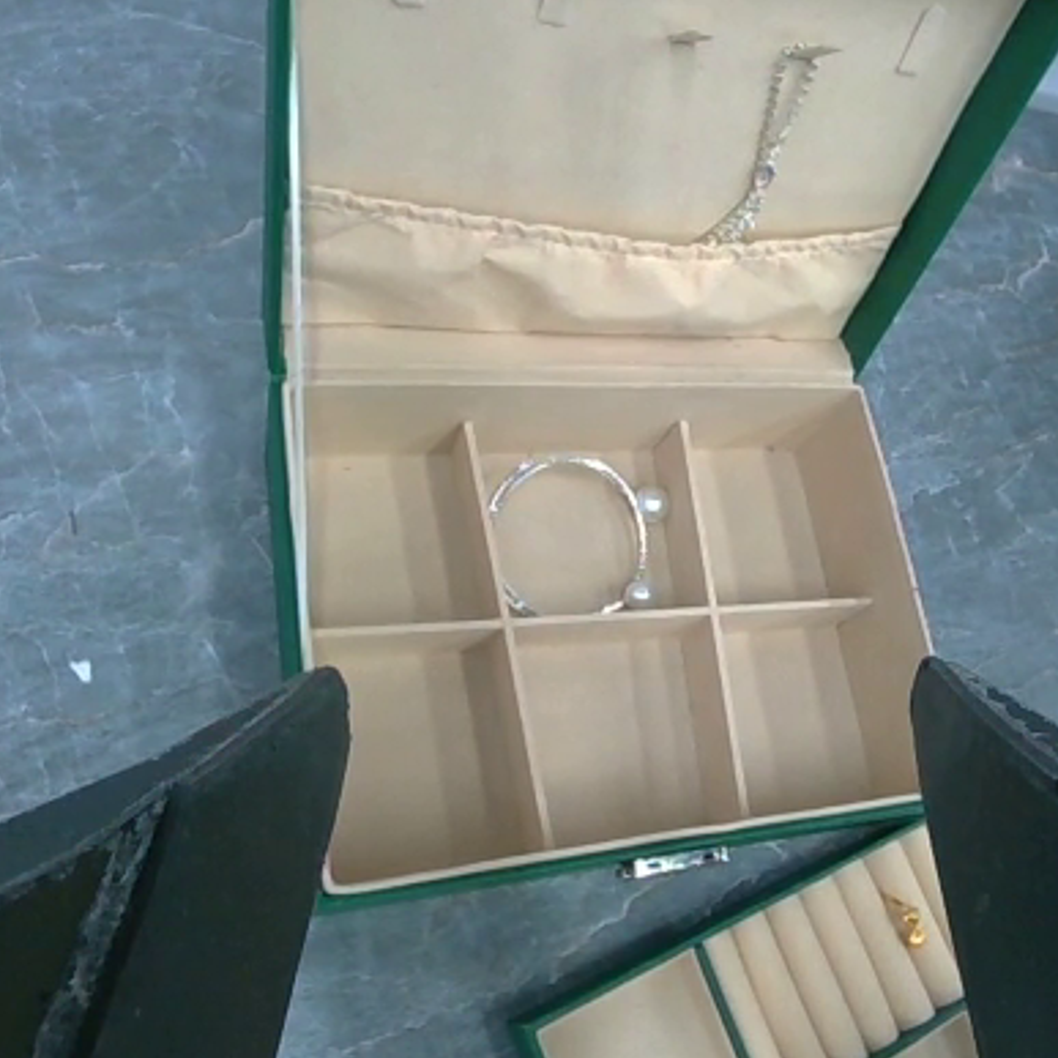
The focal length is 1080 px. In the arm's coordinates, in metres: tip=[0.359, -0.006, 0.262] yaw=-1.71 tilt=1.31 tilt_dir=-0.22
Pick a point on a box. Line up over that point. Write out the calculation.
Box: pixel (542, 102)
Spot straight below the gripper: (436, 872)
Gap right in the image ~ 0.002 m
Gap up in the image ~ 0.208 m
Image right, in the arm's axes = (cos(yaw), sin(yaw)) = (cos(-1.71), sin(-1.71)) = (-0.139, -0.990)
Image up, in the arm's axes = (-sin(yaw), cos(yaw)) = (0.990, -0.139)
Move = gap right * image right + gap up * image up = 0.002 * (-0.139, -0.990) + 0.208 * (0.990, -0.139) = (0.206, -0.031) m
Goal = tip + move = (0.359, -0.006) + (0.206, -0.031) = (0.565, -0.037) m
Length of the move = sqrt(0.206**2 + (-0.031)**2) = 0.208 m
Lined up to begin with (within 0.02 m)? 0.208 >= 0.02, so no
